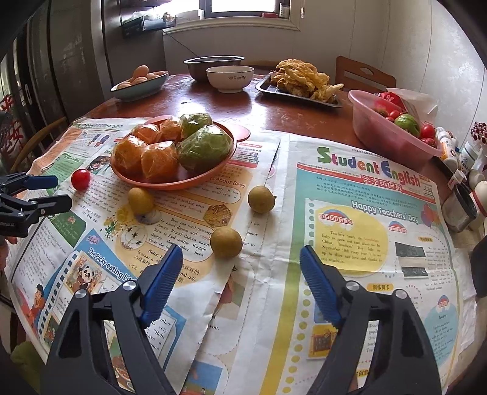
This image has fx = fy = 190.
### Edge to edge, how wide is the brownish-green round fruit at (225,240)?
approximately 2.2 centimetres

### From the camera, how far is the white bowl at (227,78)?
approximately 34.1 centimetres

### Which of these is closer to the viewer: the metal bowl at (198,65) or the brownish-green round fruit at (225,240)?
the brownish-green round fruit

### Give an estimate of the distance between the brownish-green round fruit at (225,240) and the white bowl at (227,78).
approximately 36.2 centimetres

